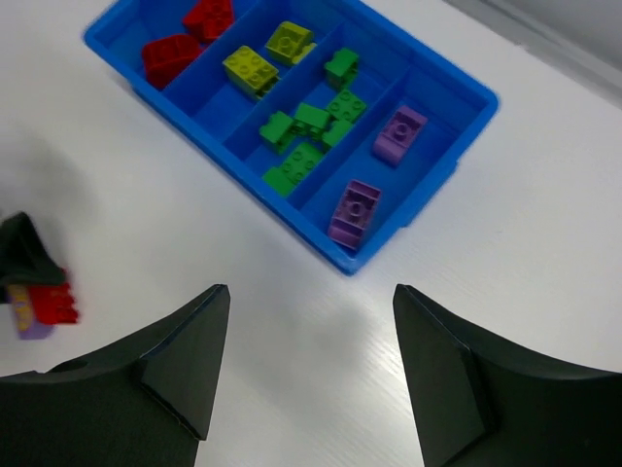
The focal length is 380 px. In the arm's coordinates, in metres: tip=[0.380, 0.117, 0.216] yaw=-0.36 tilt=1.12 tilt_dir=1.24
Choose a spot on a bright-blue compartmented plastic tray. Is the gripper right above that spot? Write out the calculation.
Bright-blue compartmented plastic tray: pixel (400, 72)
Spot straight below the gripper: (329, 321)
Error right in the picture ≈ 0.076 m
Error up in the picture ≈ 0.235 m
Picture right, in the arm's axes = (cos(yaw), sin(yaw)) = (cos(-0.36), sin(-0.36)) = (0.936, -0.352)
Picture up, in the arm's axes = (-sin(yaw), cos(yaw)) = (0.352, 0.936)
Move = error right · picture right + error up · picture up = 0.076 · (0.936, -0.352) + 0.235 · (0.352, 0.936) = (0.154, 0.193) m
Target = tip + move = (0.380, 0.117) + (0.154, 0.193) = (0.534, 0.310) m
Length of the move = √(0.154² + 0.193²) = 0.247 m
Lined up (within 0.02 m)? 0.247 ≥ 0.02, so no
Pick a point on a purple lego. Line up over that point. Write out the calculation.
Purple lego: pixel (402, 128)
Spot straight below the gripper: (329, 321)
Error right in the picture ≈ 0.079 m
Error up in the picture ≈ 0.188 m
Picture right, in the arm's axes = (cos(yaw), sin(yaw)) = (cos(-0.36), sin(-0.36)) = (0.936, -0.352)
Picture up, in the arm's axes = (-sin(yaw), cos(yaw)) = (0.352, 0.936)
Move = error right · picture right + error up · picture up = 0.079 · (0.936, -0.352) + 0.188 · (0.352, 0.936) = (0.140, 0.148) m
Target = tip + move = (0.380, 0.117) + (0.140, 0.148) = (0.520, 0.265) m
Length of the move = √(0.140² + 0.148²) = 0.204 m
Lined up already (within 0.02 m)? 0.204 ≥ 0.02, so no
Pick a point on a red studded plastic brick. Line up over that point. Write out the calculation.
Red studded plastic brick: pixel (167, 55)
Spot straight below the gripper: (329, 321)
Error right in the picture ≈ -0.163 m
Error up in the picture ≈ 0.270 m
Picture right, in the arm's axes = (cos(yaw), sin(yaw)) = (cos(-0.36), sin(-0.36)) = (0.936, -0.352)
Picture up, in the arm's axes = (-sin(yaw), cos(yaw)) = (0.352, 0.936)
Move = error right · picture right + error up · picture up = -0.163 · (0.936, -0.352) + 0.270 · (0.352, 0.936) = (-0.058, 0.310) m
Target = tip + move = (0.380, 0.117) + (-0.058, 0.310) = (0.322, 0.427) m
Length of the move = √((-0.058)² + 0.310²) = 0.315 m
Lined up already (within 0.02 m)? 0.315 ≥ 0.02, so no
